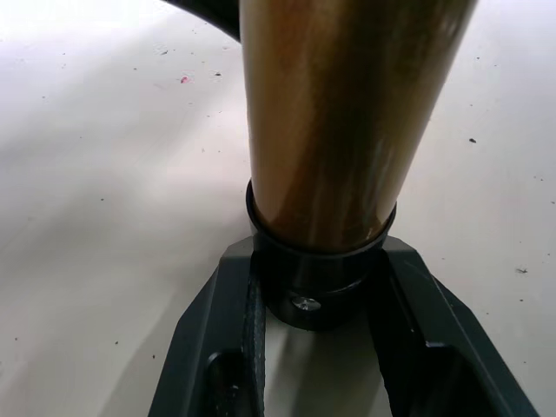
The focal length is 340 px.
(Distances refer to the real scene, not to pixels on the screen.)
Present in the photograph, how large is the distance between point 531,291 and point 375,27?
94mm

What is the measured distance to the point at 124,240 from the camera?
10.8cm

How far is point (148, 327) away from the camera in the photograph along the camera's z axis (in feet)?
0.30

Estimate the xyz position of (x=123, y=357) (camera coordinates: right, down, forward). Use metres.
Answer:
(-0.039, 0.039, 0.087)

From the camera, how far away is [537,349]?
0.09 metres

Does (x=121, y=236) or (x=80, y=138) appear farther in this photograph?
(x=80, y=138)

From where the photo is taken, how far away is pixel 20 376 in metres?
0.09

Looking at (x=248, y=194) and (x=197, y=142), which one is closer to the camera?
(x=248, y=194)

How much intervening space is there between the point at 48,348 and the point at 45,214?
0.05 m

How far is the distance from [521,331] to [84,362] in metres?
0.11

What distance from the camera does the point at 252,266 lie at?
7.3 centimetres

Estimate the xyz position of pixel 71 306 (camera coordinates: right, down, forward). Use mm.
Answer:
(-58, 28, 96)

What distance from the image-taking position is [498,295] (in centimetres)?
9.6

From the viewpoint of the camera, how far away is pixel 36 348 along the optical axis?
89mm

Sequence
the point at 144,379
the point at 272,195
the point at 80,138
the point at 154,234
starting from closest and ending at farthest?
the point at 272,195 < the point at 144,379 < the point at 154,234 < the point at 80,138

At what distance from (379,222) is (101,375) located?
0.08 m

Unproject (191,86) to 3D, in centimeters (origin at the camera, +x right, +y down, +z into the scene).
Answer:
(-4.1, -5.8, 16.4)

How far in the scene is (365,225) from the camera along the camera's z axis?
62 millimetres

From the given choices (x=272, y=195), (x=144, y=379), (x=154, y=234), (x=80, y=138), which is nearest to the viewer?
(x=272, y=195)

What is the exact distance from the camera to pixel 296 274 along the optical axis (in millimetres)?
70

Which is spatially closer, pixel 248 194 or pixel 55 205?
pixel 248 194

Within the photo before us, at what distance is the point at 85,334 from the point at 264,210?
6.4 cm

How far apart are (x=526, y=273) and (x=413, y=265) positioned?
0.06 metres
